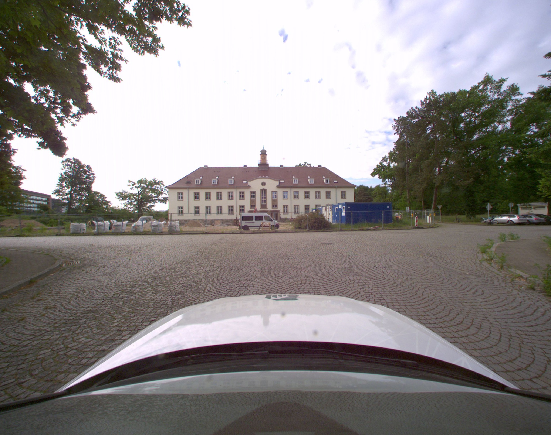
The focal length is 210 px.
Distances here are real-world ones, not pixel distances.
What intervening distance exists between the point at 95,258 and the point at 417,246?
580 inches

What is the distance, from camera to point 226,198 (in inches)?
2161

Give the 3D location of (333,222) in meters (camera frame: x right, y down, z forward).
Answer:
(7.63, 0.86, 29.36)

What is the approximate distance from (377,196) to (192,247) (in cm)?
7293

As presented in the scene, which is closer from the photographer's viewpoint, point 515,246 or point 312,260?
point 312,260

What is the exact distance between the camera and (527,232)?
16318 mm

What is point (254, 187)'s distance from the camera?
55.3m

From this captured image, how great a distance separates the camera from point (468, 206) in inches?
1472

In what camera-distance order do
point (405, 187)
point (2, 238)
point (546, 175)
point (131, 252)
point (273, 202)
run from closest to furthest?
1. point (131, 252)
2. point (546, 175)
3. point (2, 238)
4. point (405, 187)
5. point (273, 202)

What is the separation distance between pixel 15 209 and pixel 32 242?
77.9 m

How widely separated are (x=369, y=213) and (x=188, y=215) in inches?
1780

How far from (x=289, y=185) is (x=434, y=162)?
31632 millimetres

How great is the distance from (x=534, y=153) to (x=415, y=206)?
30897 millimetres

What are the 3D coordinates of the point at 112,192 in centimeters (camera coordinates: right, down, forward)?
(-5948, -838, 7368)

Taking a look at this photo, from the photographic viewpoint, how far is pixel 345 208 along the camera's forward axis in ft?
82.7

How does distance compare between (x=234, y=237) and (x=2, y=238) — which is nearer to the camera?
(x=234, y=237)

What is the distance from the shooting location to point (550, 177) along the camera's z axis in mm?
12779

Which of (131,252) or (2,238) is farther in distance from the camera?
(2,238)

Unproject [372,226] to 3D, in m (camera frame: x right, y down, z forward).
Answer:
(10.75, 1.11, 23.90)

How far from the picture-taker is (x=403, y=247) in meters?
9.99

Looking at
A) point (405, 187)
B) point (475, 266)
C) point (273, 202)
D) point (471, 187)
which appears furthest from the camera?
point (273, 202)

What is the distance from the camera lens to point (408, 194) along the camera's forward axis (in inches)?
1790

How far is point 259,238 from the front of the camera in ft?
45.9
